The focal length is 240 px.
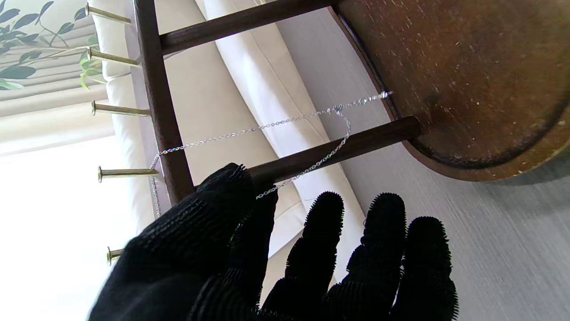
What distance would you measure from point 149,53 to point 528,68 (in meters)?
0.20

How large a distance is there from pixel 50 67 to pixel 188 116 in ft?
0.85

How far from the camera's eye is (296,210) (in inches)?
12.96

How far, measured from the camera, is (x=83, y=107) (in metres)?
0.38

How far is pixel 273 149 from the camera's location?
373 millimetres

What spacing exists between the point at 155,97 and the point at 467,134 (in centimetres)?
17.5

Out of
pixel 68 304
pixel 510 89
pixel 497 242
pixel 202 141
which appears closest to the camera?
pixel 510 89

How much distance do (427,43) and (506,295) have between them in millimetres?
140

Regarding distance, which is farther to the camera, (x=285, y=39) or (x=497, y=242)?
(x=285, y=39)

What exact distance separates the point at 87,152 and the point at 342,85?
36.0 cm

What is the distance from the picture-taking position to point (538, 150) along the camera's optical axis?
8.5 centimetres

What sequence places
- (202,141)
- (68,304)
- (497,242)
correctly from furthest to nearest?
(202,141) → (68,304) → (497,242)

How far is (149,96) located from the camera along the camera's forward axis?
0.16 m

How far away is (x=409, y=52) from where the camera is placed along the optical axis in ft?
0.44

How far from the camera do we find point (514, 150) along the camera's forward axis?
95mm

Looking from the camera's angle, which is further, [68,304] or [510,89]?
[68,304]

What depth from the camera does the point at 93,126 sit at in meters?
0.37

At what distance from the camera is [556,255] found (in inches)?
3.85

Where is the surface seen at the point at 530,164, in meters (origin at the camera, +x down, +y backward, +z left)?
(-0.002, -0.088, -0.093)

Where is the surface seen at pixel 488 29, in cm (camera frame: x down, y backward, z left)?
(-5.2, -8.9, -7.8)

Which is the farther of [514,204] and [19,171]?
[19,171]

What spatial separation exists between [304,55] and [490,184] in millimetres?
302

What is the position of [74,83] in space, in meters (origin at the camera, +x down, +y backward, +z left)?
(-0.144, -0.400, 0.339)
